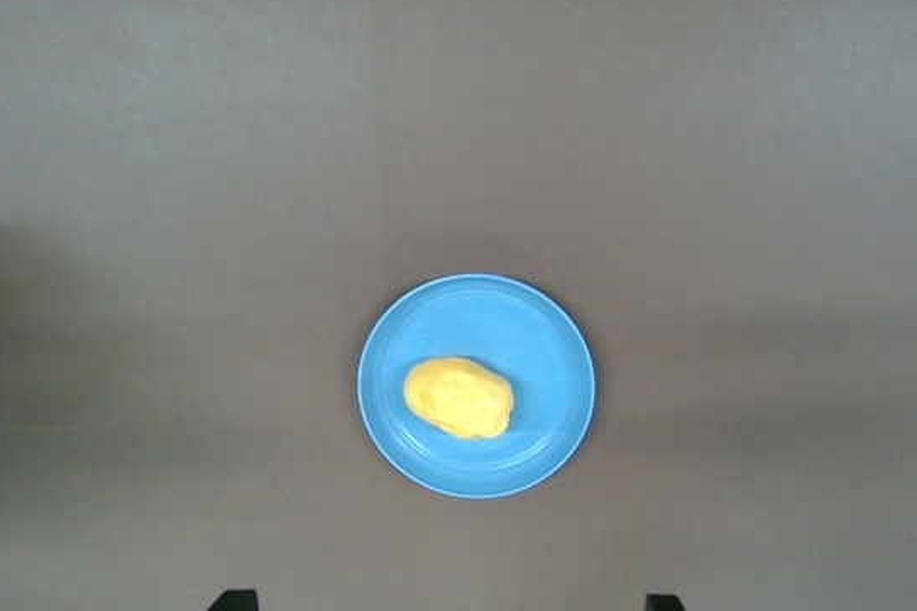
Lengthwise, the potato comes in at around 0.09 meters.
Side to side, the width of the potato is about 0.06 meters.
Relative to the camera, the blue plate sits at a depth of 0.57 meters.
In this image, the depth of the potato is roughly 0.52 meters.
